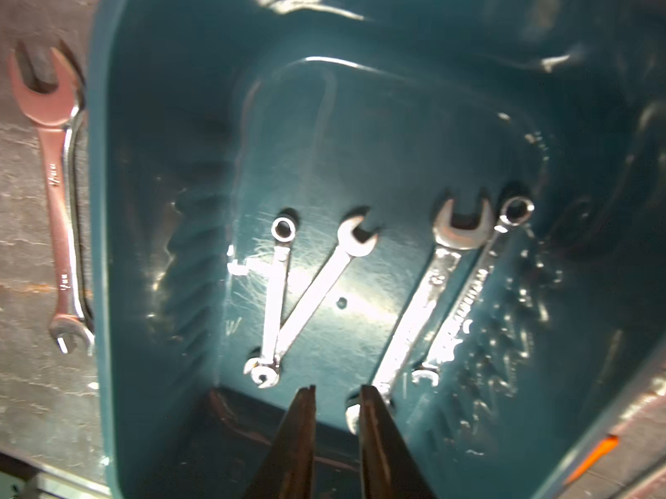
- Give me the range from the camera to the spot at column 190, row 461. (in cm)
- I'd say 16.4 centimetres.
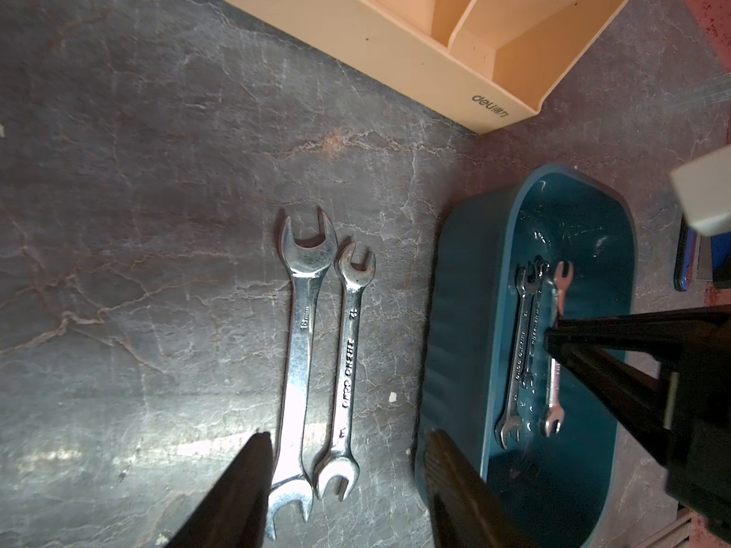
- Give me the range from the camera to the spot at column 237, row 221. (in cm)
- I'd say 15.7 centimetres.
